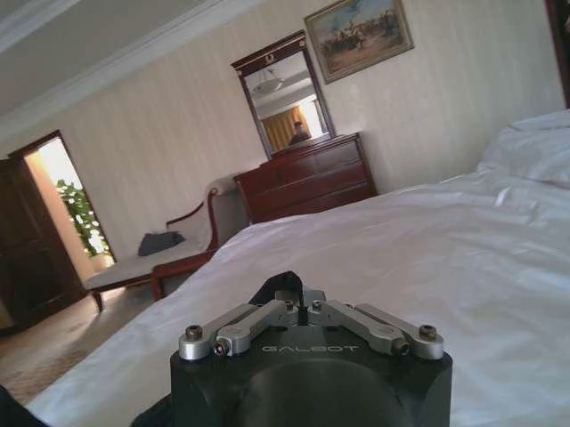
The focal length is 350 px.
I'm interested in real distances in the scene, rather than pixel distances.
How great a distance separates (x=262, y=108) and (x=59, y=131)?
2.44 meters

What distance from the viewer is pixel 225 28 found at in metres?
3.18

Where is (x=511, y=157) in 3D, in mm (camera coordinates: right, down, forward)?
(669, -166, 1001)

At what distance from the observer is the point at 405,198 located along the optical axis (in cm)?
116.1

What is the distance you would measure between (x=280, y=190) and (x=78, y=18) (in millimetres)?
2070

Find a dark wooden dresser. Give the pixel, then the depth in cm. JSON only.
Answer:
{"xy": [307, 179], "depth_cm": 286.8}

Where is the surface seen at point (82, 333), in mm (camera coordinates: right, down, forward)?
(-1759, 1050, 3066)

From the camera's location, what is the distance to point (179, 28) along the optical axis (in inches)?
129.52

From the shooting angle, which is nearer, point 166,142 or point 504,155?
point 504,155

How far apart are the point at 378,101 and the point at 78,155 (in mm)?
3292

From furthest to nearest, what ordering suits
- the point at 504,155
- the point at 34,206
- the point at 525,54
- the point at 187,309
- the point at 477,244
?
the point at 34,206
the point at 525,54
the point at 504,155
the point at 187,309
the point at 477,244

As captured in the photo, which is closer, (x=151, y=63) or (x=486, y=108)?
(x=486, y=108)

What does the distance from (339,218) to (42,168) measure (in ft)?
14.65

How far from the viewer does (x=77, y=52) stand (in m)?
3.17

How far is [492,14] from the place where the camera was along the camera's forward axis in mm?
2630

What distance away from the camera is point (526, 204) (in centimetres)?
72.2

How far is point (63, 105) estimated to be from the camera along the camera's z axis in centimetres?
383.0

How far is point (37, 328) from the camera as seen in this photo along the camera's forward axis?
12.344 feet
